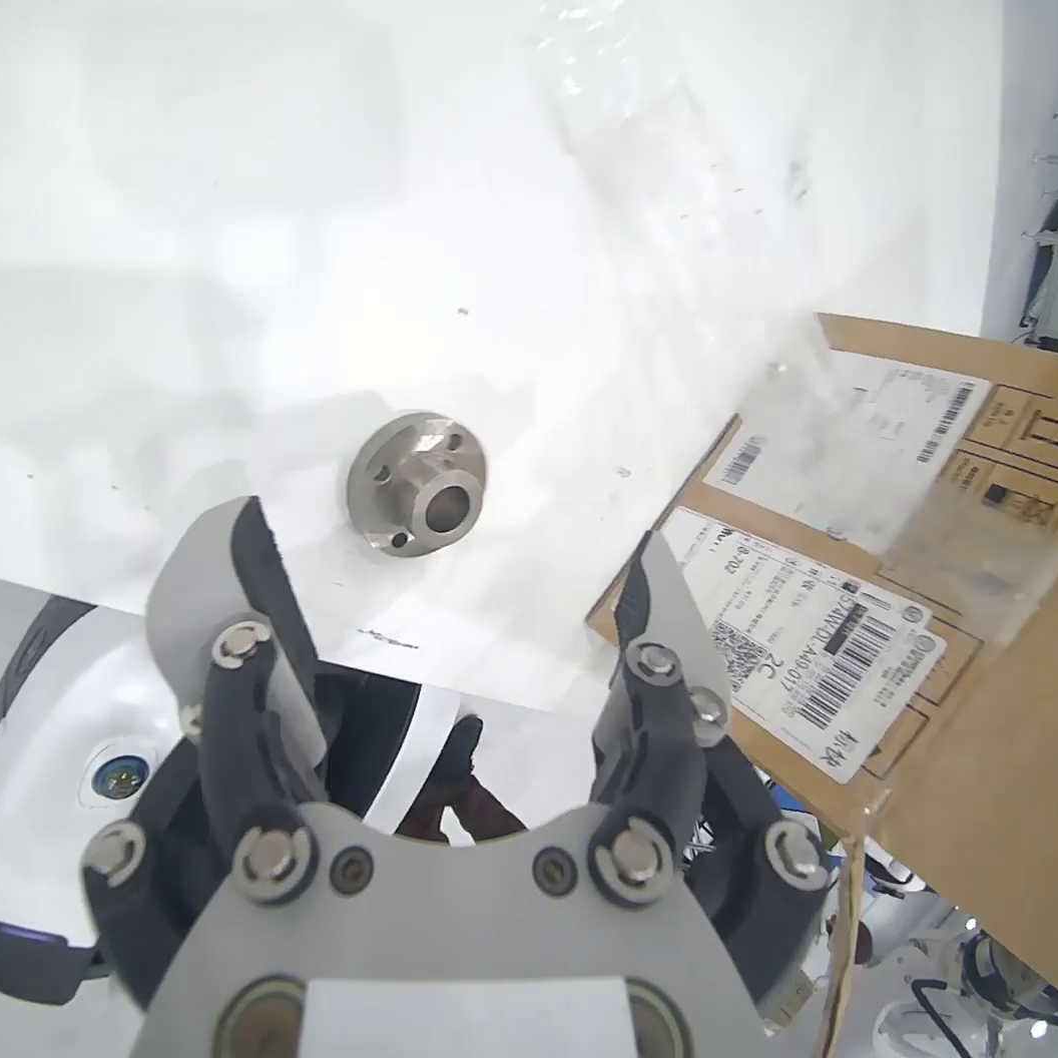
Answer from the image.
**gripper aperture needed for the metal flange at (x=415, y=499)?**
4.9 centimetres

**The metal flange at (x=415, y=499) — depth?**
15.9 centimetres

